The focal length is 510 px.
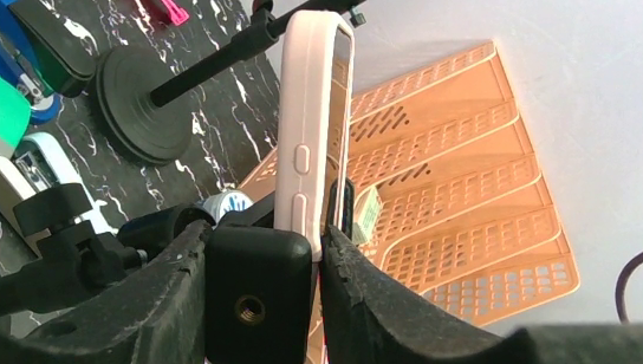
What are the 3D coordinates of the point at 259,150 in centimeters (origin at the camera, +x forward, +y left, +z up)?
(61.4, 7.6, 3.8)

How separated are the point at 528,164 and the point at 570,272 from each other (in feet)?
0.529

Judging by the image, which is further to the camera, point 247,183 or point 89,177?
point 247,183

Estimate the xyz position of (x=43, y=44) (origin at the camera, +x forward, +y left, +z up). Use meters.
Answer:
(0.301, 0.174, 0.086)

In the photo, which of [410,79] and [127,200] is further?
[410,79]

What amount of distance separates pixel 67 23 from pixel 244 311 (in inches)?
14.61

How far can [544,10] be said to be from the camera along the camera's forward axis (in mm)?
629

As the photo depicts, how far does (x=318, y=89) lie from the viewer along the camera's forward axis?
120 mm

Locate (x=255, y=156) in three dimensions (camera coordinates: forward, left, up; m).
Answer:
(0.603, 0.079, 0.030)

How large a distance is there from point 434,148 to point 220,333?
22.37 inches

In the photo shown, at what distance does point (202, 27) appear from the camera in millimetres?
579

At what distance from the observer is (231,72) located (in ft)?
1.998

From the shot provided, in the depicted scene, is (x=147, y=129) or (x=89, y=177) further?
(x=147, y=129)

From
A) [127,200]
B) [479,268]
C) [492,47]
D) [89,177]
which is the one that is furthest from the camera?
[479,268]

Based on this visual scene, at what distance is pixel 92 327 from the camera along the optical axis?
0.071 m

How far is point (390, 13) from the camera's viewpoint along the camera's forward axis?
2.218 feet

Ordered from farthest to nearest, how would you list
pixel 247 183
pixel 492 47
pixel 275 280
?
1. pixel 492 47
2. pixel 247 183
3. pixel 275 280

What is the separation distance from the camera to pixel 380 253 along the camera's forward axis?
66.5 centimetres

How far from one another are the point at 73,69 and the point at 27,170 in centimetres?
7.1

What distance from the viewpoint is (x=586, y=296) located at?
784 millimetres

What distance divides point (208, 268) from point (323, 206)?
39 mm

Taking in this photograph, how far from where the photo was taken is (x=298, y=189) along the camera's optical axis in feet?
0.406

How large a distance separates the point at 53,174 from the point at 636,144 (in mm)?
668
